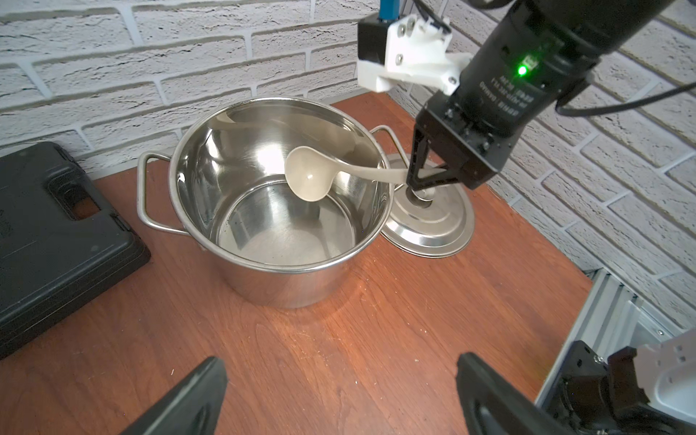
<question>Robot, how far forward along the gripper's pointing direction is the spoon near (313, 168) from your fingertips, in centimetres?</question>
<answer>28.8 cm.</answer>
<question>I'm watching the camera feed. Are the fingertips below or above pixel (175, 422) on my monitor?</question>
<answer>Above.</answer>
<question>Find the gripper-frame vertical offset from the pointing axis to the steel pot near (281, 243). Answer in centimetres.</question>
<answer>13.0 cm down.</answer>
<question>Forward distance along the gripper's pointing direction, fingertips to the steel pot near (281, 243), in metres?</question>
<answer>0.297 m.</answer>
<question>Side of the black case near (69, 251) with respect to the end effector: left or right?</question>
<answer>Left.</answer>
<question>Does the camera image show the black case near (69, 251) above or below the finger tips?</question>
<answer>Above.</answer>
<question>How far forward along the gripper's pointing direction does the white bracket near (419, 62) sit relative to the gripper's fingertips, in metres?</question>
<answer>0.162 m.</answer>
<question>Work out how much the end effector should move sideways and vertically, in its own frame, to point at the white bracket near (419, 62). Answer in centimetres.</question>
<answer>6.0 cm to the right / 10.7 cm up.</answer>
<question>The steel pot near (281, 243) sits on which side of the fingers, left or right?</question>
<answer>Left.</answer>
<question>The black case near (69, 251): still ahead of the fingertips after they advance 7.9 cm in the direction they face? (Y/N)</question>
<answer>Y.</answer>
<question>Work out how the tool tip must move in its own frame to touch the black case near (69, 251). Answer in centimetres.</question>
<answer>33.8 cm to the left / 7.6 cm down / 19.2 cm forward.</answer>
